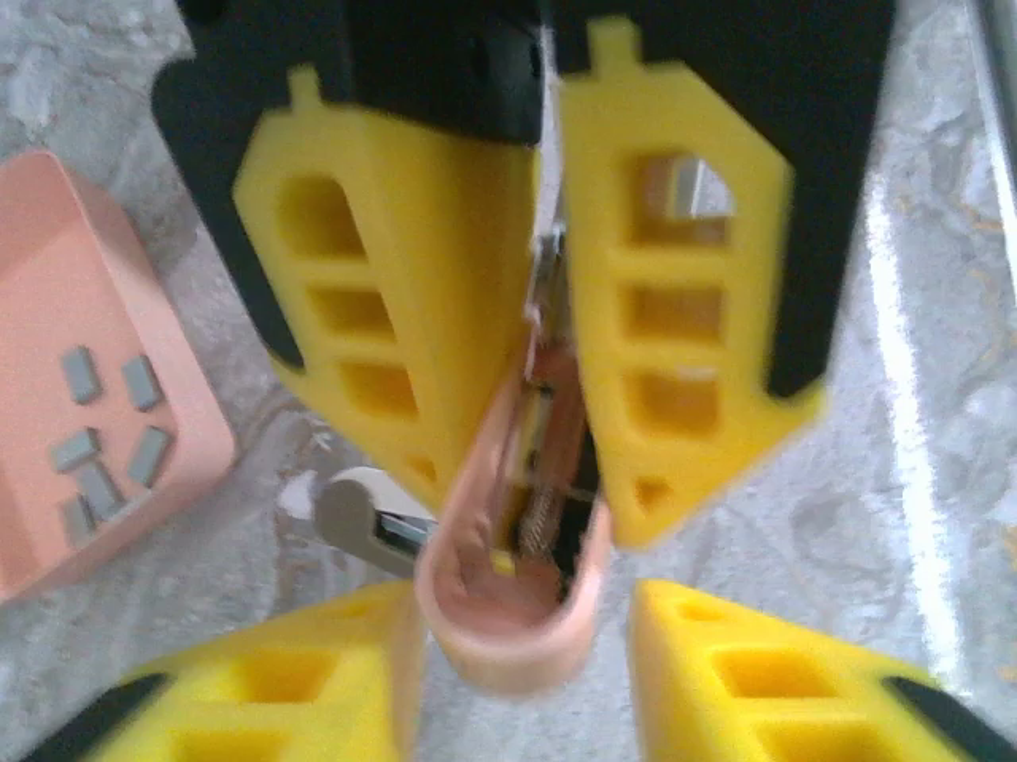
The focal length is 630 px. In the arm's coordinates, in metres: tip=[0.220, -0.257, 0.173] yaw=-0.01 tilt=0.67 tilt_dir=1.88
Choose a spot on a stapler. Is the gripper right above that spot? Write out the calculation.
Stapler: pixel (506, 648)
Going straight down, the gripper lands at: (525, 616)
Gap right in the image: about 0.004 m
Gap up in the image: about 0.001 m
Image right, in the arm's axes = (cos(yaw), sin(yaw)) = (cos(-0.01), sin(-0.01)) = (1.000, -0.010)
Image up, in the arm's axes = (-sin(yaw), cos(yaw)) = (0.010, 1.000)
Move = gap right * image right + gap up * image up = 0.004 * (1.000, -0.010) + 0.001 * (0.010, 1.000) = (0.004, 0.001) m
Target = tip + move = (0.220, -0.257) + (0.004, 0.001) = (0.224, -0.256) m
Distance to move = sqrt(0.004^2 + 0.001^2) = 0.004 m
Lined up (within 0.02 m)? 0.004 < 0.02, so yes
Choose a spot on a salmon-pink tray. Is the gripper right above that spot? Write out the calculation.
Salmon-pink tray: pixel (48, 269)
Going straight down, the gripper lands at: (525, 616)
Gap right in the image: about -0.293 m
Gap up in the image: about 0.134 m
Image right, in the arm's axes = (cos(yaw), sin(yaw)) = (cos(-0.01), sin(-0.01)) = (1.000, -0.010)
Image up, in the arm's axes = (-sin(yaw), cos(yaw)) = (0.010, 1.000)
Move = gap right * image right + gap up * image up = -0.293 * (1.000, -0.010) + 0.134 * (0.010, 1.000) = (-0.292, 0.137) m
Target = tip + move = (0.220, -0.257) + (-0.292, 0.137) = (-0.072, -0.120) m
Distance to move = sqrt((-0.292)^2 + 0.137^2) = 0.323 m
Lined up (within 0.02 m)? 0.323 >= 0.02, so no
